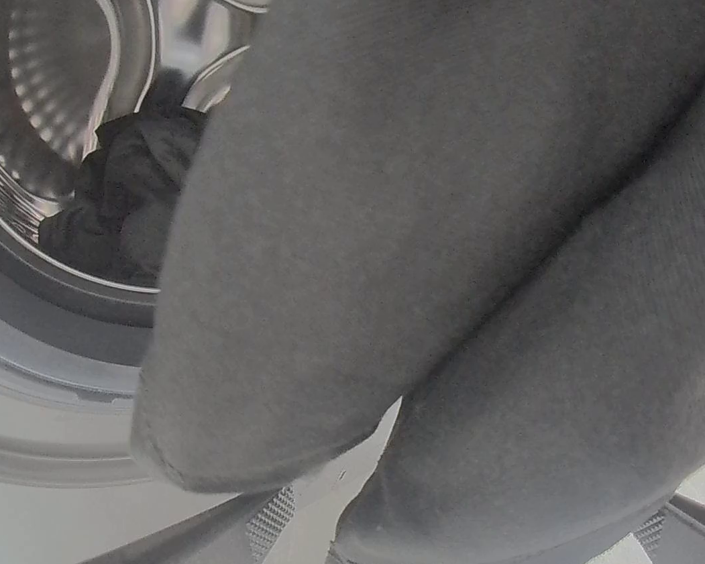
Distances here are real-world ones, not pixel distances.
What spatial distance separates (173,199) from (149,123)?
2.63 inches

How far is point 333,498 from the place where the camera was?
43.4 cm

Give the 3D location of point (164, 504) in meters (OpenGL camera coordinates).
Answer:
(-0.147, -0.155, -0.221)

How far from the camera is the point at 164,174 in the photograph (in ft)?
0.817

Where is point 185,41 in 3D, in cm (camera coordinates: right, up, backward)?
(-16.8, 22.3, -29.1)

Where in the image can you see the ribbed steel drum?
[33, 49]

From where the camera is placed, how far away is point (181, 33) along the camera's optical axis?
284 millimetres

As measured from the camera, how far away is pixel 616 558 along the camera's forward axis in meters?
0.391

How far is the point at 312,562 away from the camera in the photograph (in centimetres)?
35.7

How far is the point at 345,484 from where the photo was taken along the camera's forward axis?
444 millimetres

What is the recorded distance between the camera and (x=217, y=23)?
29.4 cm

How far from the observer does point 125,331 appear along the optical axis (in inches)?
7.14
